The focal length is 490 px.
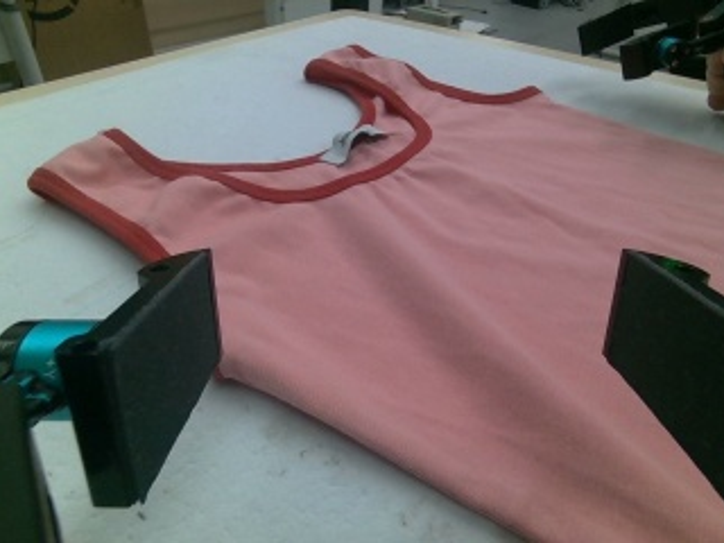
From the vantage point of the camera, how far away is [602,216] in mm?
247

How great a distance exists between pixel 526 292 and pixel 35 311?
185 millimetres

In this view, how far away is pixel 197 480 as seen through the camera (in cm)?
12.7

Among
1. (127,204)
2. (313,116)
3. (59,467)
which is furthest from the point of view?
(313,116)

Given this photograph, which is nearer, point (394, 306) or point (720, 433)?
point (720, 433)

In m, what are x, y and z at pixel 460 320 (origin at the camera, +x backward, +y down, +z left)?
(-0.183, 0.018, -0.037)

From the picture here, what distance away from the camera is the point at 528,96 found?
36.3 centimetres

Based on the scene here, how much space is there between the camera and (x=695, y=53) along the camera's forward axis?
1.026ft

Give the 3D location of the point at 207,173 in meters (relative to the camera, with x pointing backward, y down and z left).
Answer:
(-0.247, -0.050, 0.078)

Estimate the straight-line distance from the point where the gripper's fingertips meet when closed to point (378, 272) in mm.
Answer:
91

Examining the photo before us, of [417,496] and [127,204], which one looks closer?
[417,496]

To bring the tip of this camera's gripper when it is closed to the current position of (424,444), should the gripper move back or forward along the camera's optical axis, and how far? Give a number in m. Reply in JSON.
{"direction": "forward", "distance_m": 0.027}

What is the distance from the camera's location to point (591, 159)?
29.7cm

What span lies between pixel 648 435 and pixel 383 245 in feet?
0.40

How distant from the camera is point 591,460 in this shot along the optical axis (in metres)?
0.14

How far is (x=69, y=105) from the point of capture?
321 millimetres

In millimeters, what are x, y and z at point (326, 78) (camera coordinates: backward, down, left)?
(-370, -147, 26)

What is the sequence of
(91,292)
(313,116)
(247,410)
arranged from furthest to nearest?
(313,116)
(91,292)
(247,410)

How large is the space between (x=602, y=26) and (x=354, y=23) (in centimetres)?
26.9

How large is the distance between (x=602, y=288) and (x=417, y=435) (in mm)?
114

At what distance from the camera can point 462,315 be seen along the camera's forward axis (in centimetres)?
18.5

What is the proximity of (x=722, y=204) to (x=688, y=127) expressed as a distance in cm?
12.1

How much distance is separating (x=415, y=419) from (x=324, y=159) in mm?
180

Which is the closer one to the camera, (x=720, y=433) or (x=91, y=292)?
(x=720, y=433)

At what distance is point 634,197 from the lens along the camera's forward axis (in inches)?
10.38

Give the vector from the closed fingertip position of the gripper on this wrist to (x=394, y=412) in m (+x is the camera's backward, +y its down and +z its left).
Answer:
(-0.035, 0.036, 0.002)

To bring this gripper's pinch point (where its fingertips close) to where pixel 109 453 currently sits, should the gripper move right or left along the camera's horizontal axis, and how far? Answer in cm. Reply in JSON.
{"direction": "left", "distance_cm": 4.6}
